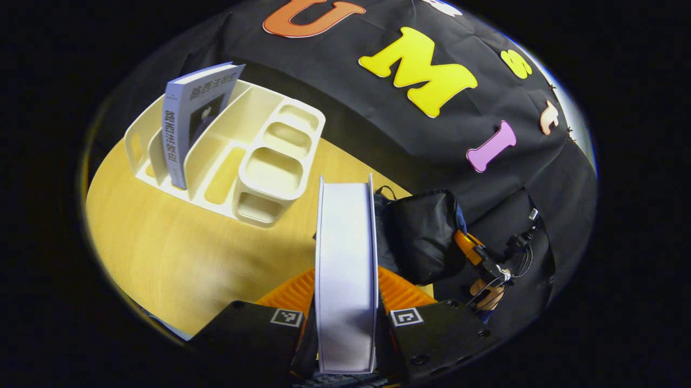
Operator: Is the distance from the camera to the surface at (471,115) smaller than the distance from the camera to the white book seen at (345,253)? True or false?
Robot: false
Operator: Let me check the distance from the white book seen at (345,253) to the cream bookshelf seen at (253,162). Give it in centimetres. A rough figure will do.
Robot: ~22 centimetres
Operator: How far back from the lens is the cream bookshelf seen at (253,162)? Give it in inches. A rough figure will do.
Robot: ~9 inches
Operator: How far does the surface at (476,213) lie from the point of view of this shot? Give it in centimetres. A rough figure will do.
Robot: ~67 centimetres
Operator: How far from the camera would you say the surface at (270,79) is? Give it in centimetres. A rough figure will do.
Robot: ~41 centimetres
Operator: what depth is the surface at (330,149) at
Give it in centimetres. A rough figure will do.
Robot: ~61 centimetres
